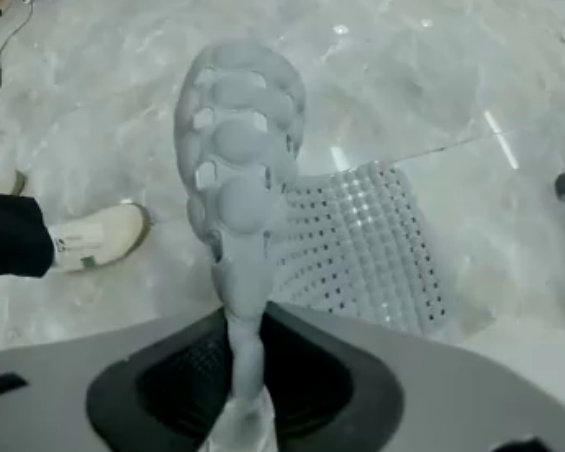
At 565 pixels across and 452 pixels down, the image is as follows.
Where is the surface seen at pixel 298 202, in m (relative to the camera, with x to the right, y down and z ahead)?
(0.033, -0.046, 0.487)

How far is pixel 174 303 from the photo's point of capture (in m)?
0.446

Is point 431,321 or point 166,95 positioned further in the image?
point 166,95

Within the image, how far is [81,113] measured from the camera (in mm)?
509

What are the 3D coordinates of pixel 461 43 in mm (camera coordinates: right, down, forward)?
(607, -558, 589)

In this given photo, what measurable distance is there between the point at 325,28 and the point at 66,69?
0.865 m

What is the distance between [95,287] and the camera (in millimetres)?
443

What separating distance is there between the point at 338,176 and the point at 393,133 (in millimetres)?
177

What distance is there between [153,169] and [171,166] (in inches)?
1.73

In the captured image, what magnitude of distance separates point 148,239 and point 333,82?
0.561 metres

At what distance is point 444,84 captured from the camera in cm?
55.4

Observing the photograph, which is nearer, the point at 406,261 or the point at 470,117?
the point at 406,261

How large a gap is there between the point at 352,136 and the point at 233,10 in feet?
1.864

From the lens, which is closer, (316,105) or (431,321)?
(431,321)

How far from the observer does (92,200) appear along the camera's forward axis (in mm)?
472

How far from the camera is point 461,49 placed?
0.584 metres

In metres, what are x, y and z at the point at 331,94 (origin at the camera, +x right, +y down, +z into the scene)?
(0.124, -0.309, 0.536)

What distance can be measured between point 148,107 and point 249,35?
355 millimetres

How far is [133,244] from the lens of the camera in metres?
0.451

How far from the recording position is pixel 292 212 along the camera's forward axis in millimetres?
482

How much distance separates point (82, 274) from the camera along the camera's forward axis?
0.445 metres
